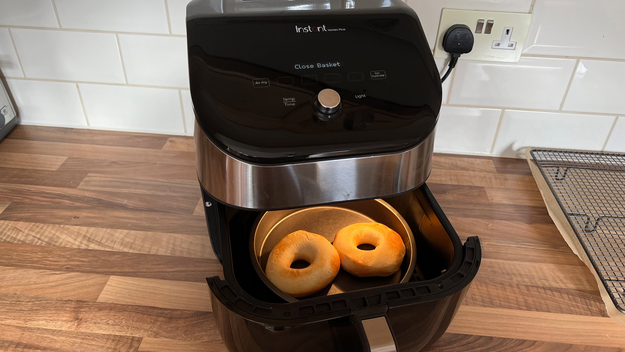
How long does the metal tin at pixel 329,229 measure from end to end? 21.8 centimeters.
Find the true width of the ring doughnut at pixel 307,253. 8.8 centimeters.
Give an estimate of the distance between the ring doughnut at pixel 307,253 and the air fryer lid at pixel 302,65. 22.5 centimeters.
From end to end, how long is the stainless steel band? 25.3 centimeters.
Length of the white socket plate (longest side)? 15.0 centimeters.
